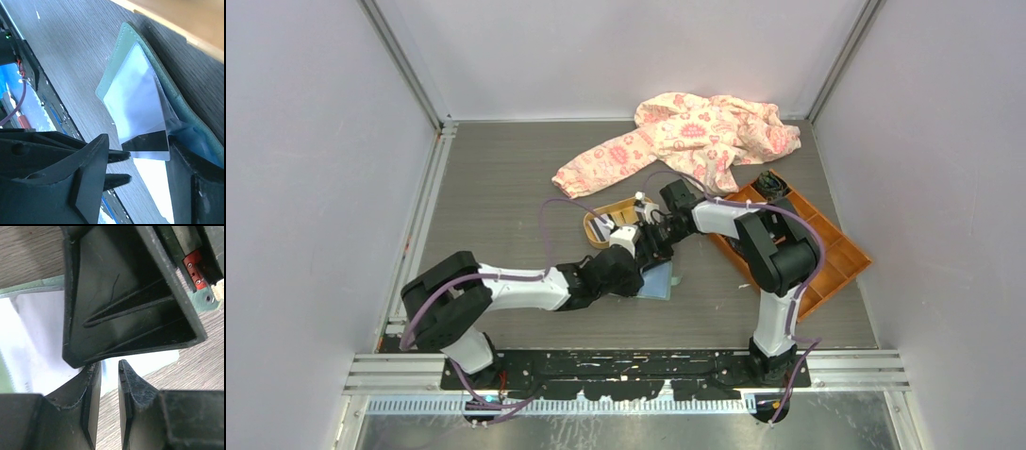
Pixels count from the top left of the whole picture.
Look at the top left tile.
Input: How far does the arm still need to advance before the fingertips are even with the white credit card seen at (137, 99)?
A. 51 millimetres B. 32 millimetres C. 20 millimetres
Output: C
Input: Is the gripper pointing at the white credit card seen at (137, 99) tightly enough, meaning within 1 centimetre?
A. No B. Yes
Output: A
